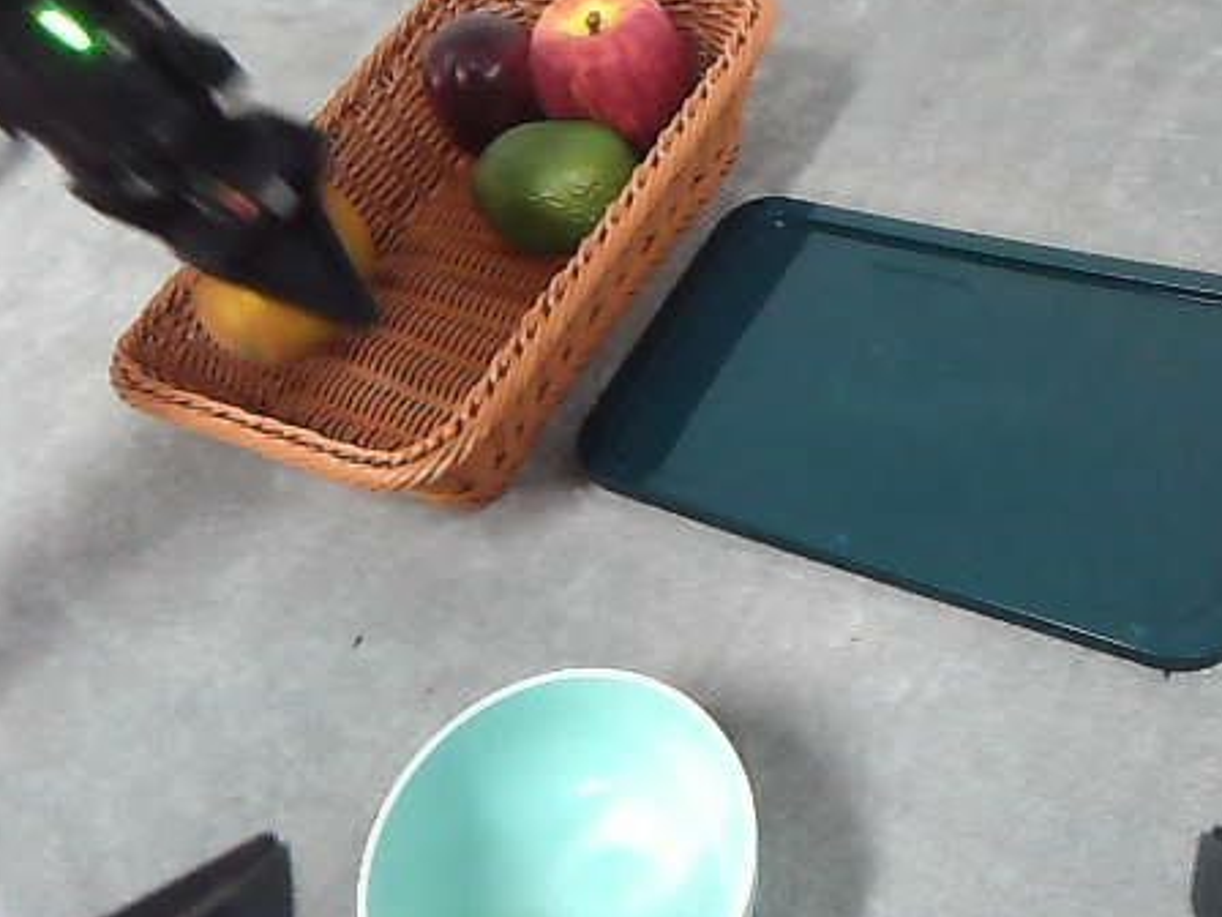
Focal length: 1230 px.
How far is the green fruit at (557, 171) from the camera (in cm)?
52.7
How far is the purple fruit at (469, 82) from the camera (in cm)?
59.1
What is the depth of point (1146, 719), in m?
0.389
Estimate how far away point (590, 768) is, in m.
0.406
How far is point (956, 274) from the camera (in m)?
0.505
